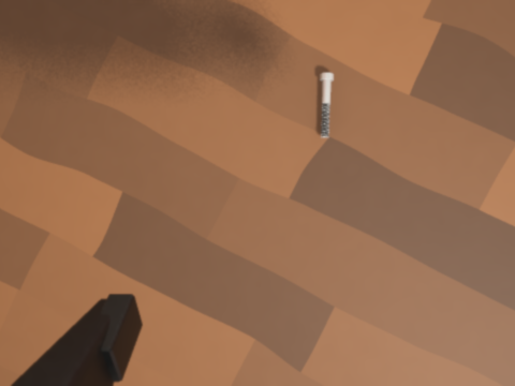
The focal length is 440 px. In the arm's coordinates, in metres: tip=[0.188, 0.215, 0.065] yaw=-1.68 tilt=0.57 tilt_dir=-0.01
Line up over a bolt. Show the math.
Bolt: pixel (325, 102)
Spot straight below the gripper: (327, 241)
Error right in the picture ≈ -0.003 m
Error up in the picture ≈ 0.081 m
Picture right, in the arm's axes = (cos(yaw), sin(yaw)) = (cos(-1.68), sin(-1.68)) = (-0.109, -0.994)
Picture up, in the arm's axes = (-sin(yaw), cos(yaw)) = (0.994, -0.109)
Move = error right × picture right + error up × picture up = -0.003 × (-0.109, -0.994) + 0.081 × (0.994, -0.109) = (0.081, -0.006) m
New position = tip + move = (0.188, 0.215) + (0.081, -0.006) = (0.269, 0.209) m
Length of the move = √(0.081² + (-0.006)²) = 0.081 m
Lined up already (within 0.02 m)? 0.081 ≥ 0.02, so no
